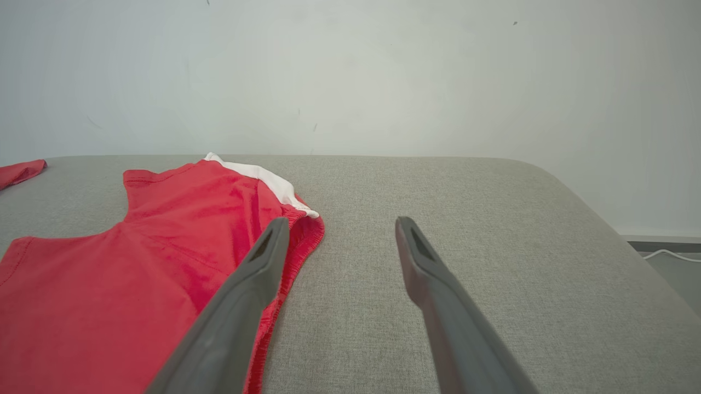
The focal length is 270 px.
Between the spot at [400, 172] and the spot at [252, 142], the one that lies farther from the camera is the spot at [252, 142].
Looking at the spot at [377, 203] and the spot at [239, 370], what sits nearer the lens is the spot at [239, 370].
Measured point to point, the spot at [229, 239] and the spot at [239, 370] are 20.9 cm apart.
The distance from the camera to the spot at [582, 187] is 62.0 cm.
Seen from the camera, of the spot at [229, 239] and the spot at [565, 348] the further one is the spot at [229, 239].
